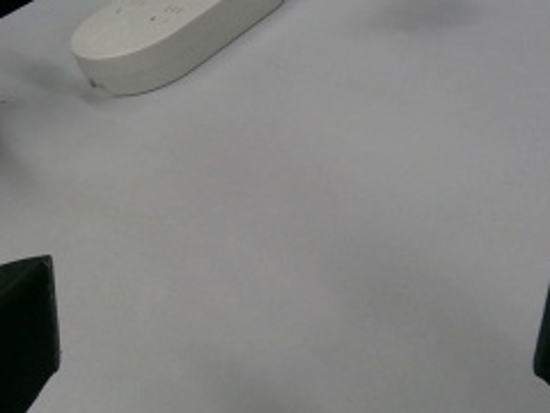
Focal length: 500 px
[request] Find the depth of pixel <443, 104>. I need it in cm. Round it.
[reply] Around 25 cm.
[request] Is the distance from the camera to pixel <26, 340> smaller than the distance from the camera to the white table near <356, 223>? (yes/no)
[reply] yes
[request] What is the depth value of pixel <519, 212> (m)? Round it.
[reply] Approximately 0.20 m.
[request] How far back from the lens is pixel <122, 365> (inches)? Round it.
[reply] Roughly 7 in.
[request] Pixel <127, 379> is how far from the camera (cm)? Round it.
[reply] Maybe 18 cm.
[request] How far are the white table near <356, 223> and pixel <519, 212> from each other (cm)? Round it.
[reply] Just about 6 cm.
